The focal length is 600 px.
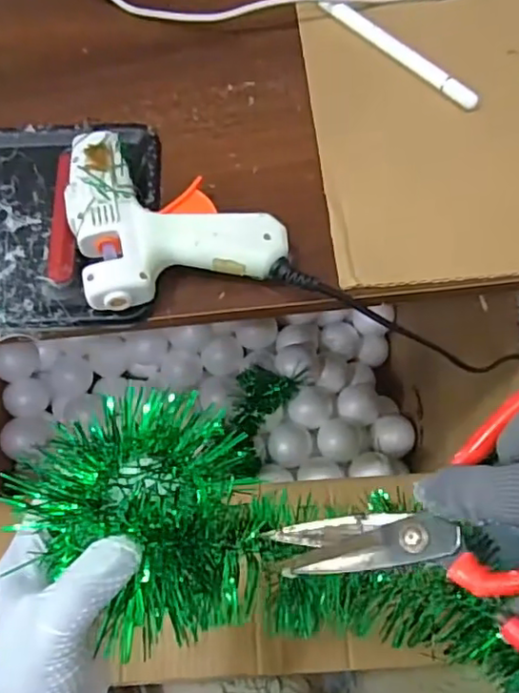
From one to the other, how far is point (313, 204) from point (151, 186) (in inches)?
3.90

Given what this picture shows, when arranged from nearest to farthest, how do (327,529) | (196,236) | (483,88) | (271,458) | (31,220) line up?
(327,529) → (196,236) → (31,220) → (483,88) → (271,458)

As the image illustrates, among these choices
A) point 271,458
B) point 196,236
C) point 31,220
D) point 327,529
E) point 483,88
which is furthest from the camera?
point 271,458

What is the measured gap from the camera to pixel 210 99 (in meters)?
0.414

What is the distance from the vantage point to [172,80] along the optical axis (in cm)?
42.3

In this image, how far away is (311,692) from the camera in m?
0.739

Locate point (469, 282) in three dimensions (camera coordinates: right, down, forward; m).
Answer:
(0.119, -0.035, 0.350)

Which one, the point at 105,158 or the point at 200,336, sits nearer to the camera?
the point at 105,158

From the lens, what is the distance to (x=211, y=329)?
2.750 feet

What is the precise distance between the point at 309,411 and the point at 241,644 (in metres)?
0.334

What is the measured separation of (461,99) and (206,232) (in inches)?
7.46

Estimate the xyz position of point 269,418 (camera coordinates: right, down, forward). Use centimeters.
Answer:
(1.3, 9.8, 79.6)

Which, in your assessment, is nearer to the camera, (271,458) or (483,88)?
(483,88)

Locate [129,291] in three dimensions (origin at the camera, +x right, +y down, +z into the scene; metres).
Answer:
(-0.069, -0.028, 0.322)

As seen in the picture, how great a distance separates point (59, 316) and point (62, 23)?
243mm

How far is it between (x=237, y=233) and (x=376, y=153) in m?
0.112

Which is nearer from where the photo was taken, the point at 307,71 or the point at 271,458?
the point at 307,71

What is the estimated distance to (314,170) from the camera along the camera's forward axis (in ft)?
1.258

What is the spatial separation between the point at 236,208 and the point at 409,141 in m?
0.116

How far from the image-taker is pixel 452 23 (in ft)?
1.394

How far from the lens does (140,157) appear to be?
1.261 feet

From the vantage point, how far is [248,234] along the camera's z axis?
13.25 inches

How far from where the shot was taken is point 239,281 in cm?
34.4
